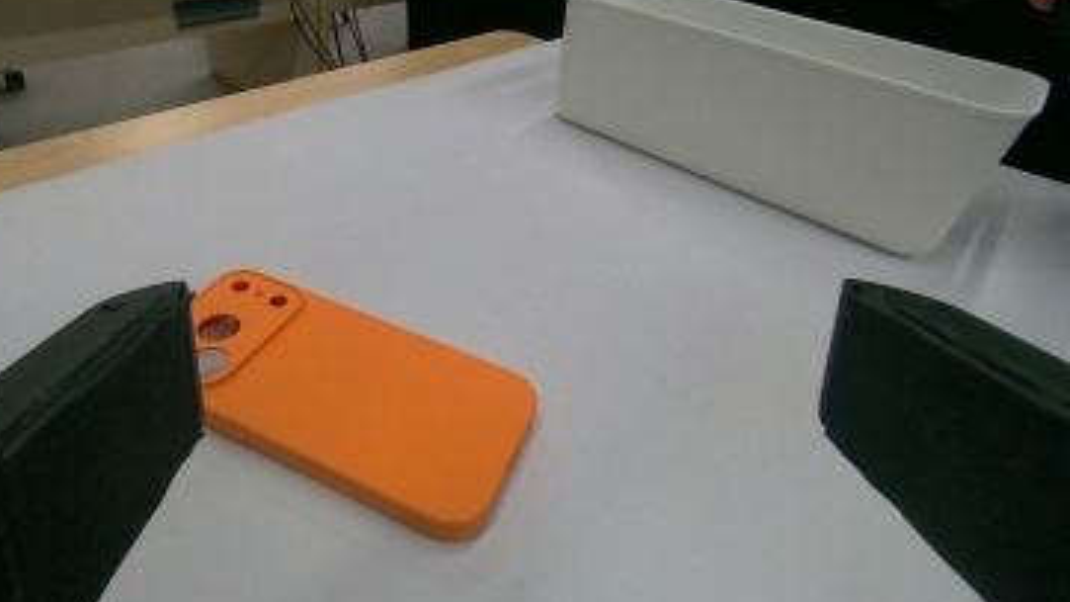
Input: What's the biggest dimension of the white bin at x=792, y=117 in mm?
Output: 258
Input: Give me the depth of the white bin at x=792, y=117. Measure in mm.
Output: 374
